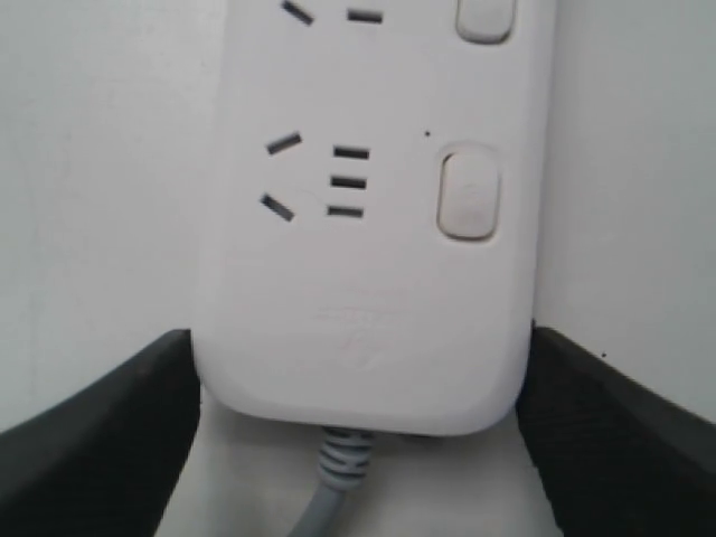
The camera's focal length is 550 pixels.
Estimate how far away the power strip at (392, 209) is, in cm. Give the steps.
Actual span ≈ 6.6 cm
Endpoints: (220, 196), (538, 221)
Apparent span = √((538 − 220)² + (221 − 196)²) = 319 px
Distance = focal length × actual span / apparent span = 550 × 6.6 / 319 = 11.4 cm
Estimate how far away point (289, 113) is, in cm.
11.4
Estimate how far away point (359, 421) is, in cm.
10.8
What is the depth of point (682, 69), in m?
0.148
